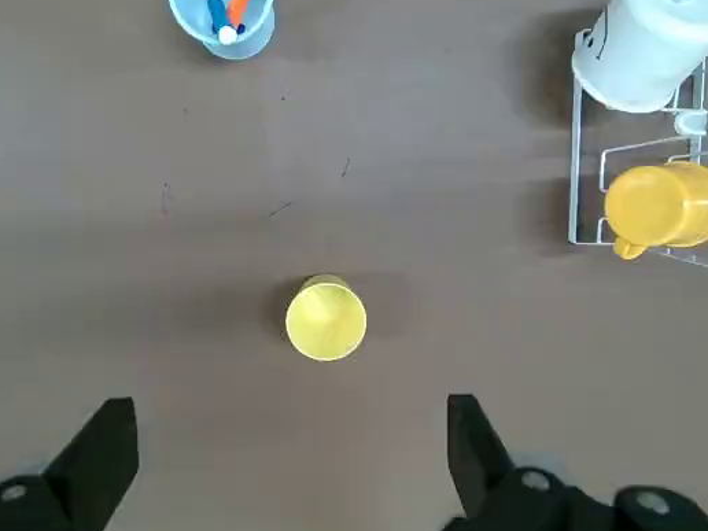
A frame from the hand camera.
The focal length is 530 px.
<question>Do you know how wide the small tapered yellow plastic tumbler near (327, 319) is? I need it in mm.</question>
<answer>around 79 mm</answer>
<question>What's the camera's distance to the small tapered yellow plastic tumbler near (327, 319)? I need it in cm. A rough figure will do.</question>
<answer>around 53 cm</answer>
